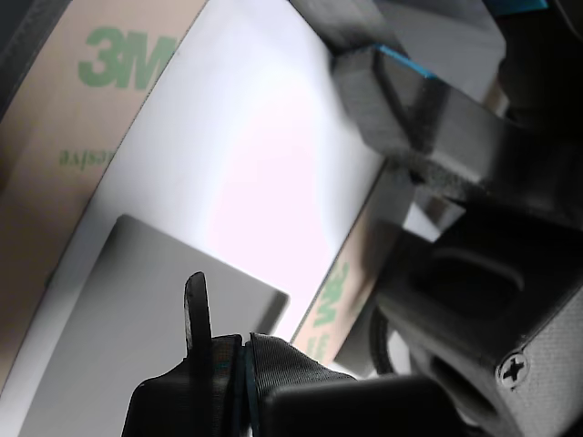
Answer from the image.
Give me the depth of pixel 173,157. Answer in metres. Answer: 0.139 metres
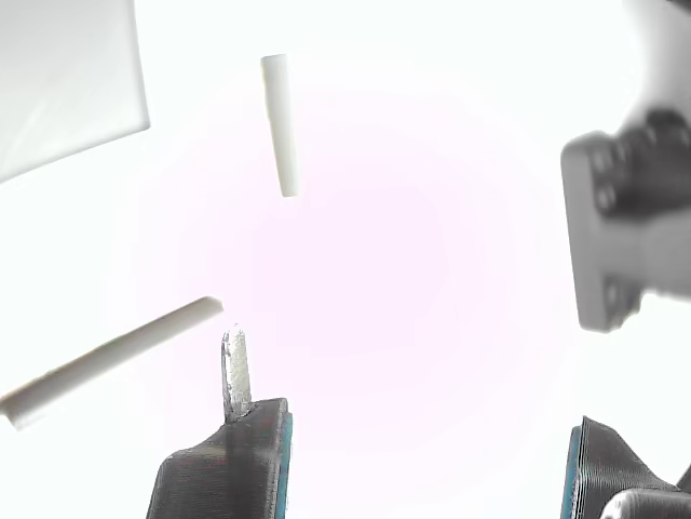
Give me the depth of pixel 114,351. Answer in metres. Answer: 0.236 metres
